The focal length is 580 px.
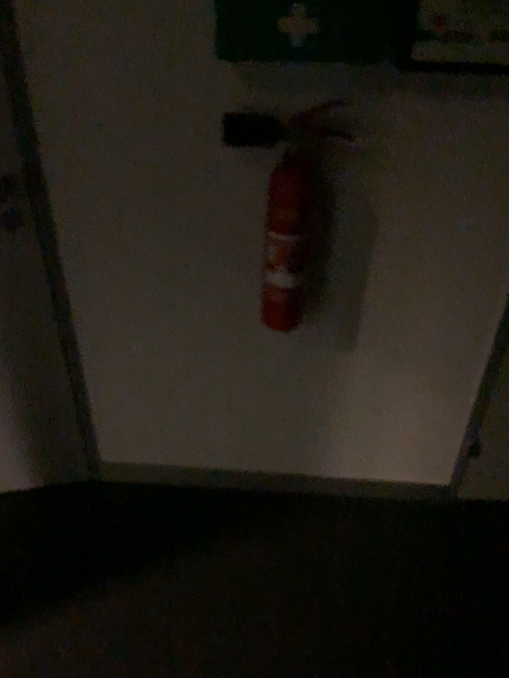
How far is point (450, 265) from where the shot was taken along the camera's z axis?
1.42m

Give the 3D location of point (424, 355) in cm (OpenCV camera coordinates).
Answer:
(47, 6, 158)

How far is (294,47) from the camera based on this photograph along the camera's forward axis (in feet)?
3.46

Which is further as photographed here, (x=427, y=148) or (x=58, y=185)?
(x=58, y=185)

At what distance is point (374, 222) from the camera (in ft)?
4.48

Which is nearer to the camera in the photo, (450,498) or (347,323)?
(347,323)

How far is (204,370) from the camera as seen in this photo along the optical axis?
5.40 ft

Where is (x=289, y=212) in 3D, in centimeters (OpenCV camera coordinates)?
(8, -26, 125)

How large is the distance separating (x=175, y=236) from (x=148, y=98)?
321mm

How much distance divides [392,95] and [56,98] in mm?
714

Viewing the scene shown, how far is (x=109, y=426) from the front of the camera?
1786 millimetres

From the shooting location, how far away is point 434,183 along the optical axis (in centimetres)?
130

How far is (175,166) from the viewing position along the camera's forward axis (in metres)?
1.31

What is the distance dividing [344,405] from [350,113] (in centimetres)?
83

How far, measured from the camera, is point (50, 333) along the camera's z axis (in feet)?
5.15

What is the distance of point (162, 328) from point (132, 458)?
53cm

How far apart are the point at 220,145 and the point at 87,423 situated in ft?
3.17

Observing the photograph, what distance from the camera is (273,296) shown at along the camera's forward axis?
139 centimetres

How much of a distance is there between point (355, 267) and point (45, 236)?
768mm

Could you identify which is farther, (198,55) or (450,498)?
(450,498)

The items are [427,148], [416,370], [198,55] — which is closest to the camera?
[198,55]

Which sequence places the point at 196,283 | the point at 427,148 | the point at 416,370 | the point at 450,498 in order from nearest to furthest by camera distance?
the point at 427,148, the point at 196,283, the point at 416,370, the point at 450,498

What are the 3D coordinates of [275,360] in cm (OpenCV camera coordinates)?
(6, 8, 161)
